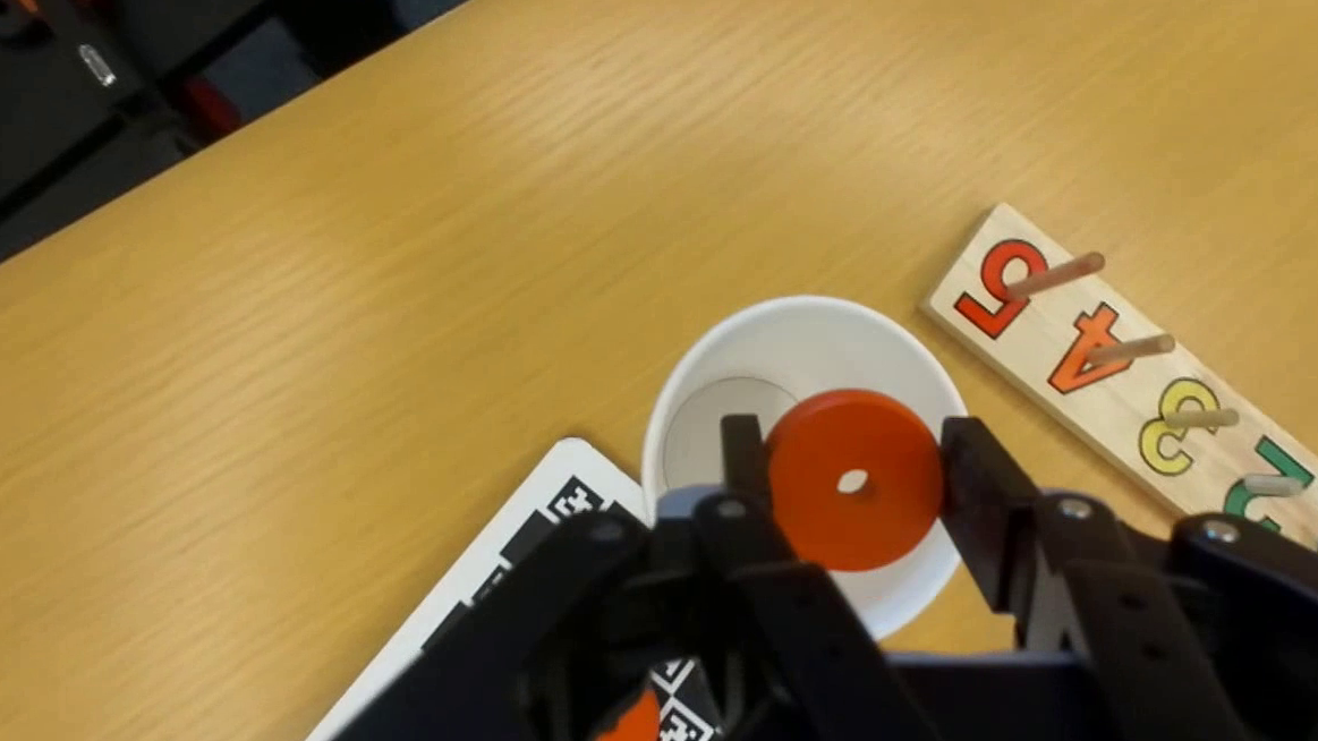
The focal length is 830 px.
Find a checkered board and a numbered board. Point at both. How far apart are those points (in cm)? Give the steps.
Checkered board: at (577, 483), depth ≈ 30.3 cm
Numbered board: at (1035, 335), depth ≈ 32.6 cm
Gap across the image ≈ 18.4 cm
Depth gap = 32.6 − 30.3 = 2.3 cm
Straight-line distance = √(gap across the image² + depth gap²) = √(18.4² + 2.3²) = 18.5 cm
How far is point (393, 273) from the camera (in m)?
0.309
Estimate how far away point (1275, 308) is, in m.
0.355
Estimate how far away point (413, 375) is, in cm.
30.6
